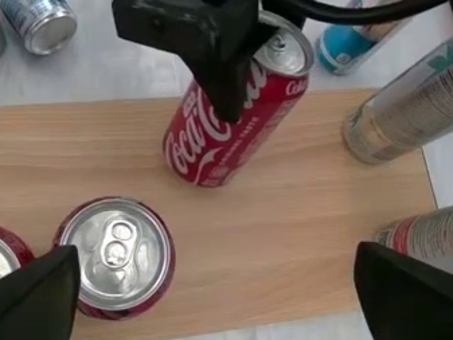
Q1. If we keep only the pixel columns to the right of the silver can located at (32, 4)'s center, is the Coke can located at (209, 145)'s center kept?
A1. Yes

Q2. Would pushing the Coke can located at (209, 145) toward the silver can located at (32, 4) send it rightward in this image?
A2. No

